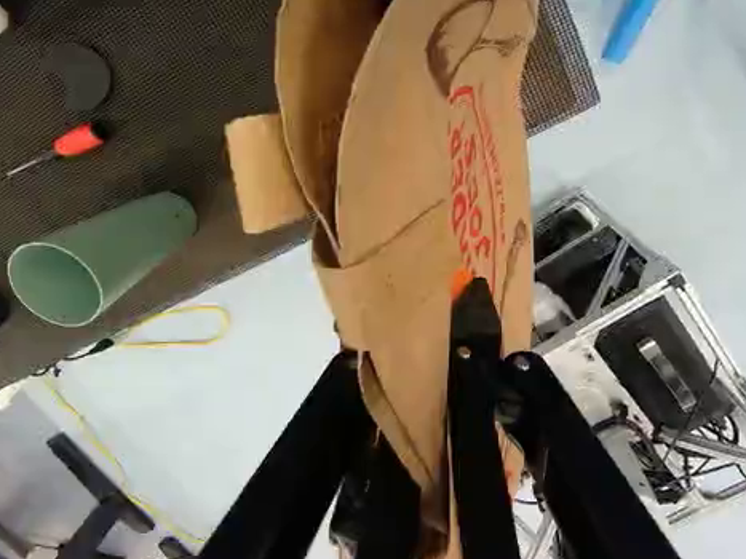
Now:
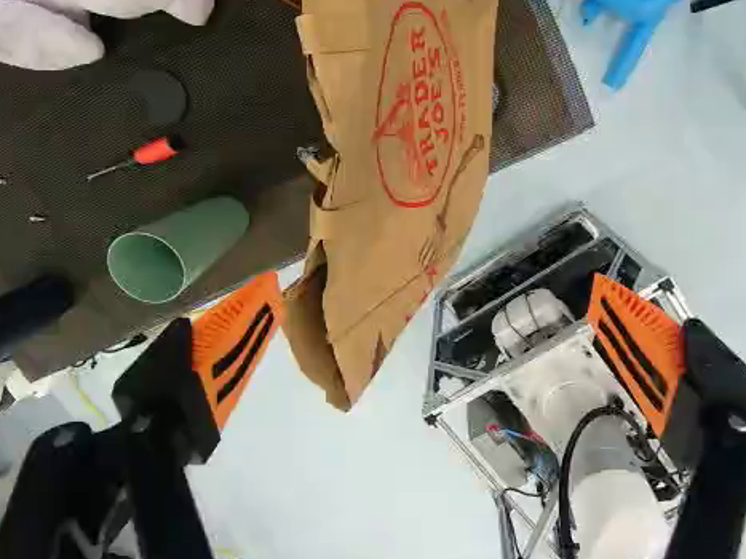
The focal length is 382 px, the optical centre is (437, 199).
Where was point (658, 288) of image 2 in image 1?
[668, 284]
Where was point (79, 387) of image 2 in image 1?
[55, 389]
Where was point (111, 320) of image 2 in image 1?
[51, 334]
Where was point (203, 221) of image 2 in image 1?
[131, 224]
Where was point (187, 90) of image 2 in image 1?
[111, 65]
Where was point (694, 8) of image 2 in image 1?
out of view
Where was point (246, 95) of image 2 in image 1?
[182, 70]
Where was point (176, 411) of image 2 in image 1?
on the gripper
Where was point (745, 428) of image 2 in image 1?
on the gripper
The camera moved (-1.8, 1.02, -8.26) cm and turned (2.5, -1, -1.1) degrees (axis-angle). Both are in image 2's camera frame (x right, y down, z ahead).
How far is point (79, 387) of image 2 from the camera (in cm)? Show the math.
Same point in image 1: (55, 389)
Lens distortion: too large to triangulate
Depth by eye ≈ 149.8 cm
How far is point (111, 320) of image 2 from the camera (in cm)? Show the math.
Same point in image 1: (51, 334)
Lens distortion: too large to triangulate
Depth by eye ≈ 64.2 cm
